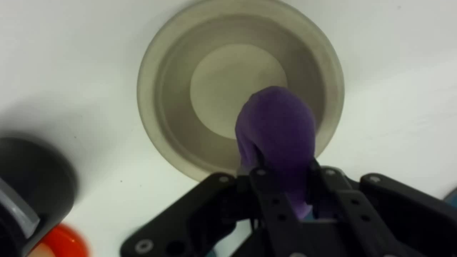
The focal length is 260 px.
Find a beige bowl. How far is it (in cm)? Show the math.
Position in the image: (235, 46)
Edges: (138, 106), (337, 59)
Size in the image = sqrt((337 - 138)^2 + (106 - 59)^2) = 204 px
Physical size: about 15.6 cm
Depth = focal length * physical size / size in the image = 260 * 15.6 / 204 = 19.9 cm
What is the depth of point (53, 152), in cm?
27.7
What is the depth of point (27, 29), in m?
0.227
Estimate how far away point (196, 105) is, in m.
0.235
